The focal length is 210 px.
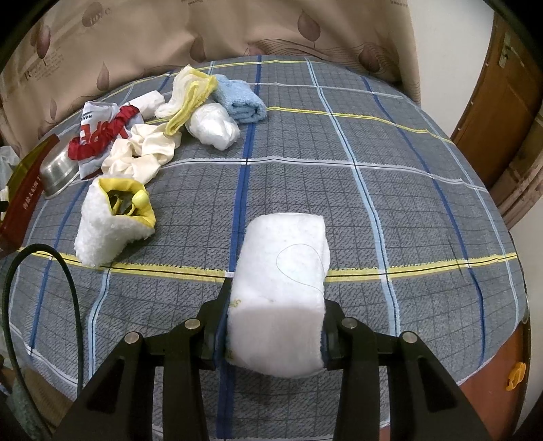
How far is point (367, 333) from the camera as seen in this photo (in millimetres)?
68

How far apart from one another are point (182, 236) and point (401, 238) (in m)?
0.167

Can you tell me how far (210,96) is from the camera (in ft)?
0.605

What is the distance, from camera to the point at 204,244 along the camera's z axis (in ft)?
0.456

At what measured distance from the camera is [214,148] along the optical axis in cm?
19.7

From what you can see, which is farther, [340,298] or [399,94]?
[399,94]

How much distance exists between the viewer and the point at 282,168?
18.0 cm

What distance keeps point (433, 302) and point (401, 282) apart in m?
0.033

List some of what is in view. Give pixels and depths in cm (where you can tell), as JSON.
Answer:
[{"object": "patterned quilt", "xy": [294, 135], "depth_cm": 21.0}, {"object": "plaid bedsheet", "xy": [390, 203], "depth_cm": 16.0}, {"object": "black cable", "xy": [68, 277]}, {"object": "yellow-edged cloth", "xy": [190, 98], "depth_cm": 16.0}, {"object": "blue towel", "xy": [241, 98], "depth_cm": 19.1}, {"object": "red-and-white bag", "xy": [101, 132]}]

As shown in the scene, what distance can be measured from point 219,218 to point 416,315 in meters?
0.158

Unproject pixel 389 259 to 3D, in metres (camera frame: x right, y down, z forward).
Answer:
(0.086, 0.022, 0.132)

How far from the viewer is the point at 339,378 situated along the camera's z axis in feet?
0.304

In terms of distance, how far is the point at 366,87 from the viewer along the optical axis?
0.298 metres

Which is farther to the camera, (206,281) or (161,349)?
(206,281)

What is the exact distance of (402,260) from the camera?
0.433 ft

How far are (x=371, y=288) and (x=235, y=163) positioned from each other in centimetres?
15.5

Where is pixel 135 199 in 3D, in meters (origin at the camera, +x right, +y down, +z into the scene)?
(-0.098, -0.022, 0.128)

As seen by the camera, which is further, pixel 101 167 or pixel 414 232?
pixel 101 167
